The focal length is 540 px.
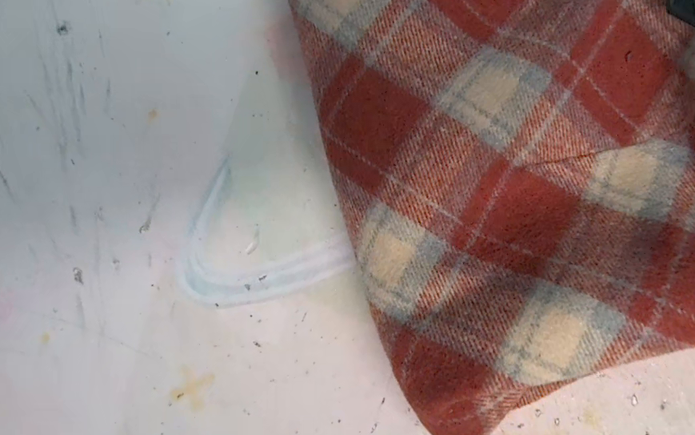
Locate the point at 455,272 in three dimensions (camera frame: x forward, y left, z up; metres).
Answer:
(0.258, -0.054, -0.026)

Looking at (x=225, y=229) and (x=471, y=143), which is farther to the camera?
(x=225, y=229)

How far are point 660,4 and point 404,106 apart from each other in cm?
13.9

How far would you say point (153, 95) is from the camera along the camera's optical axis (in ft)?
1.09

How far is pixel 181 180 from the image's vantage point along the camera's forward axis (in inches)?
12.66

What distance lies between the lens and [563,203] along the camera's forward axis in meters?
0.25

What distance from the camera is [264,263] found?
0.31 meters

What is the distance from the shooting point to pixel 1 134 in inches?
13.43

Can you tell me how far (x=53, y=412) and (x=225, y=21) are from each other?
0.22 meters

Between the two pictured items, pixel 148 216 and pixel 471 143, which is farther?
pixel 148 216

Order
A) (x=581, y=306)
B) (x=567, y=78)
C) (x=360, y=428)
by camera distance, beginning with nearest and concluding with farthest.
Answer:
(x=581, y=306)
(x=567, y=78)
(x=360, y=428)

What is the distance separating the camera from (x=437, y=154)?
26.4 centimetres

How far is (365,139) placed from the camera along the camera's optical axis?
0.28m

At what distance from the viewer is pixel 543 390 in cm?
23.5

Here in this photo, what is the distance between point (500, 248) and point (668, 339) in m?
0.08

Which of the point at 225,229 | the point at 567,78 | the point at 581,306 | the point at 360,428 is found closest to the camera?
the point at 581,306

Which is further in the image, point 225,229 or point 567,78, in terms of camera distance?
point 225,229

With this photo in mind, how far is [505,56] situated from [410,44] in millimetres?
51

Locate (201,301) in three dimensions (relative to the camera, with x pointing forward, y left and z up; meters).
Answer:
(0.310, 0.074, -0.042)

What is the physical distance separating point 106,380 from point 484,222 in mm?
211

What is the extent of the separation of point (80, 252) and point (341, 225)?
0.460 feet

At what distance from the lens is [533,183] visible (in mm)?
254

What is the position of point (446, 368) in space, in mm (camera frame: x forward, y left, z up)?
(250, -48, -67)
